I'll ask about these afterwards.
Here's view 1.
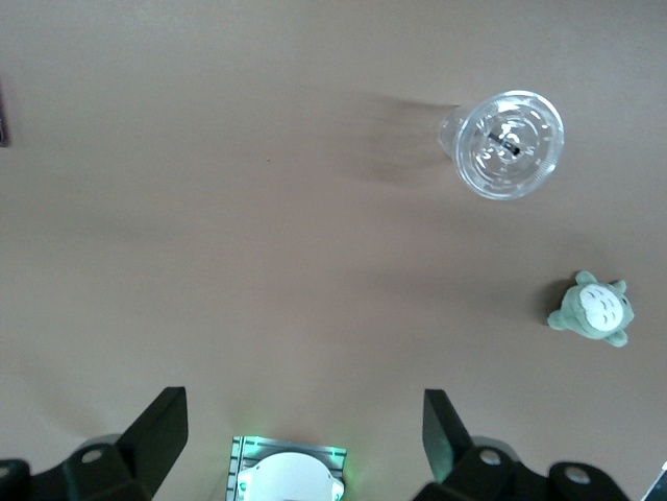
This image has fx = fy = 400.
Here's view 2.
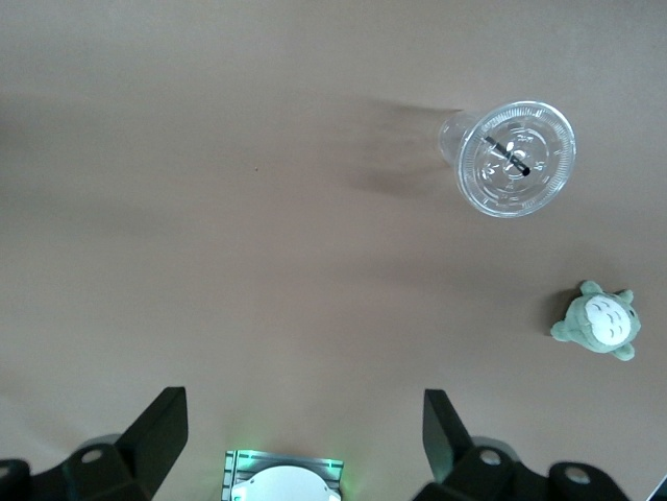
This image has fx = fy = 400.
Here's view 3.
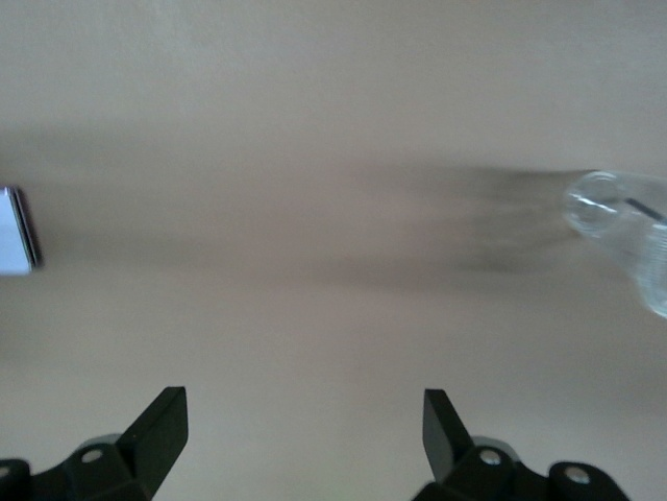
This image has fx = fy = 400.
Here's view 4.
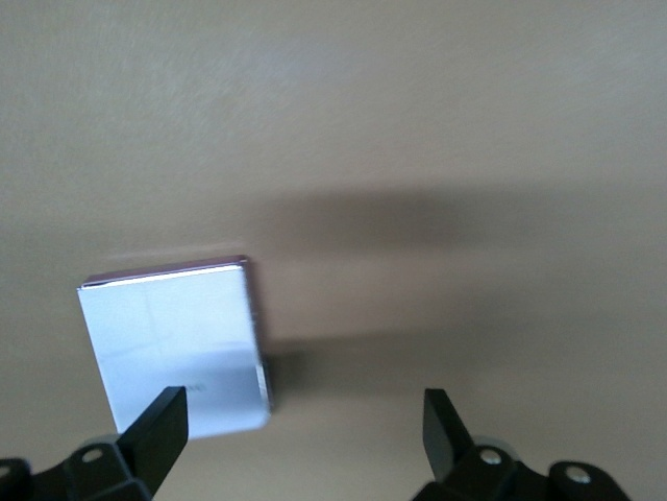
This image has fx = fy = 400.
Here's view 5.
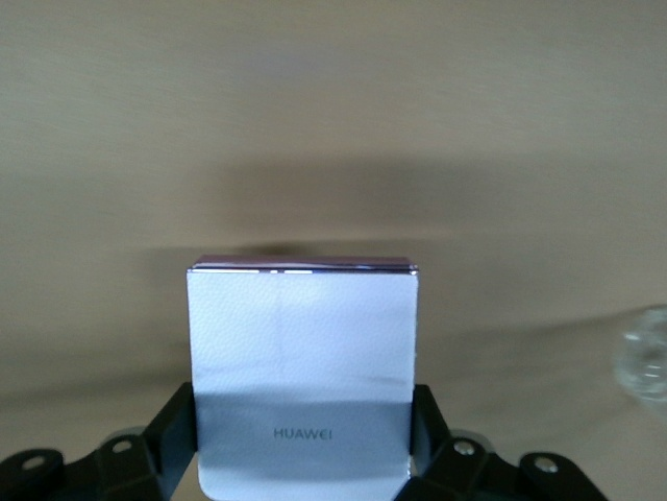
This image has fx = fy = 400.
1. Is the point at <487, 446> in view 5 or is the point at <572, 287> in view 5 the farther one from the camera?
the point at <572, 287> in view 5
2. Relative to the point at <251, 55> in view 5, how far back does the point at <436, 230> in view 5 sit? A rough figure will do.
0.03 m
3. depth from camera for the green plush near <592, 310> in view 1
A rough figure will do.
0.53 m
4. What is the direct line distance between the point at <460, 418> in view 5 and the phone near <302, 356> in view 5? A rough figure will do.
0.14 m
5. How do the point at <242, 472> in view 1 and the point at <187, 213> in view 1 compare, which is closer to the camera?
the point at <187, 213> in view 1
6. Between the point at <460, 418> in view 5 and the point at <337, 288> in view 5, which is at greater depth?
the point at <460, 418> in view 5
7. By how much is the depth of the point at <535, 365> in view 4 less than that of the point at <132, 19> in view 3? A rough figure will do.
0.12 m
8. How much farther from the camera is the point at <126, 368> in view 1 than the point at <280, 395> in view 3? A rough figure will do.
0.15 m
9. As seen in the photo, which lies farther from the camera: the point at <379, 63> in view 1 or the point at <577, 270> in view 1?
the point at <577, 270> in view 1
